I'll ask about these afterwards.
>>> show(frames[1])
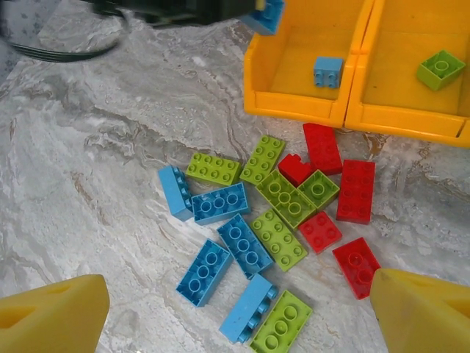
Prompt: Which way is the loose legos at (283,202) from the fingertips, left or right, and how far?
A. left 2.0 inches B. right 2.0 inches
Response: B

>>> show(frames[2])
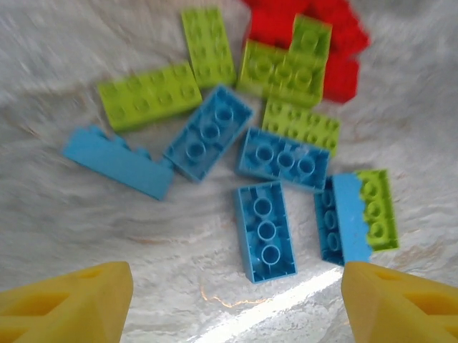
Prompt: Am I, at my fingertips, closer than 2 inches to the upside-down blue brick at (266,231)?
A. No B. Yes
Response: A

